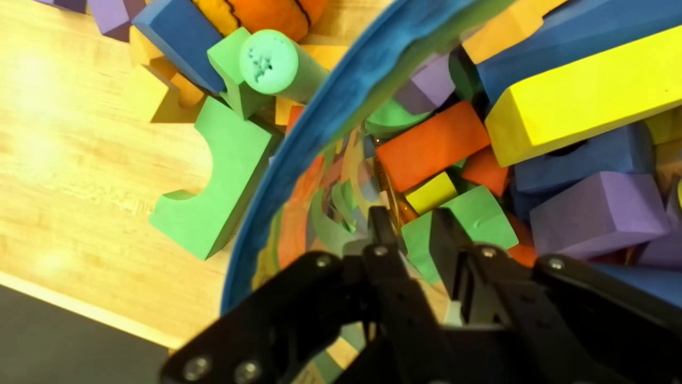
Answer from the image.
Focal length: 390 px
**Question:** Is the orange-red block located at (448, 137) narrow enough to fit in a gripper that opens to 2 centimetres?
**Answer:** no

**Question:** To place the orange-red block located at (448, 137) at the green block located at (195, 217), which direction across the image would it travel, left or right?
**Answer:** left

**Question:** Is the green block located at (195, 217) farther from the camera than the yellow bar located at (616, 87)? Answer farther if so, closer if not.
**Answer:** farther

